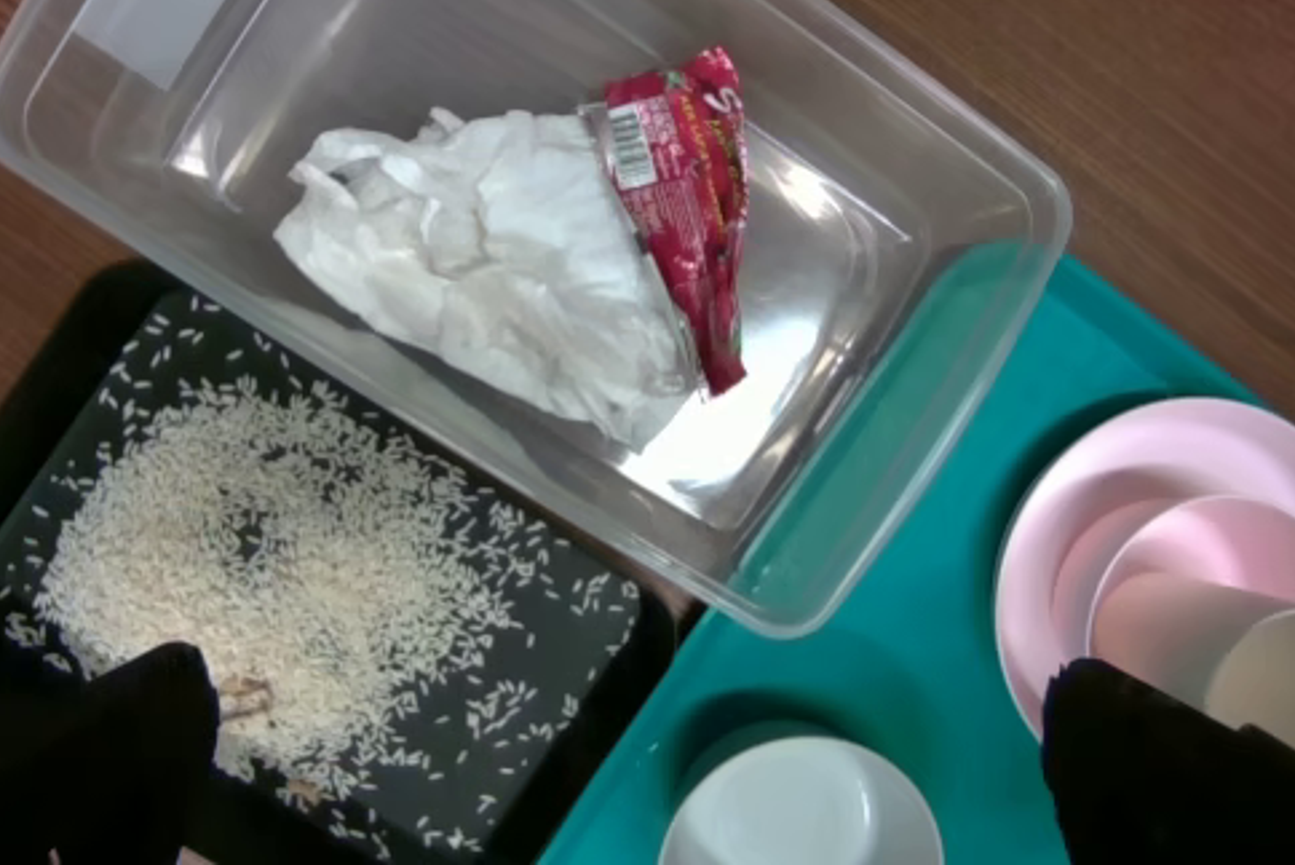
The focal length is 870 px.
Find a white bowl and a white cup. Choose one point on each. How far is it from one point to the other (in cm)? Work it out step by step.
White bowl: at (806, 802), depth ≈ 39.6 cm
White cup: at (1258, 660), depth ≈ 31.8 cm
Difference across the image ≈ 17.6 cm
Depth difference = 39.6 - 31.8 = 7.8 cm
Distance = sqrt(difference across the image^2 + depth difference^2) = sqrt(17.6^2 + 7.8^2) = 19.3 cm
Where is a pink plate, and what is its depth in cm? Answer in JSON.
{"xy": [1186, 448], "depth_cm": 39.8}
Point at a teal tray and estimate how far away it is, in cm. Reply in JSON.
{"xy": [889, 676], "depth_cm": 40.2}
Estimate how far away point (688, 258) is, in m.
0.352
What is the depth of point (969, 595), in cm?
40.4
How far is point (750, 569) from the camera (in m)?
0.377
